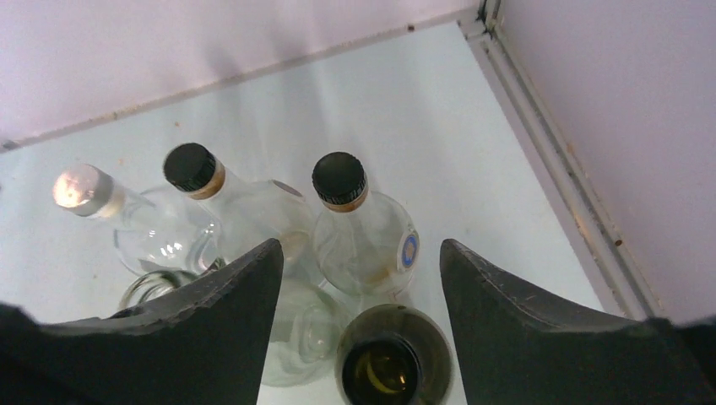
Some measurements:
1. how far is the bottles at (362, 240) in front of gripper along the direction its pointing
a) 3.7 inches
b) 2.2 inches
b) 2.2 inches
